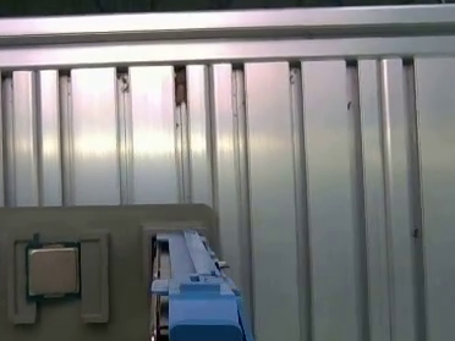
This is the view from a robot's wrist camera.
**Question:** need width of the chip located at (53, 270)
a. 52 millimetres
b. 32 millimetres
c. 20 millimetres
d. 12 millimetres
**Answer:** b.

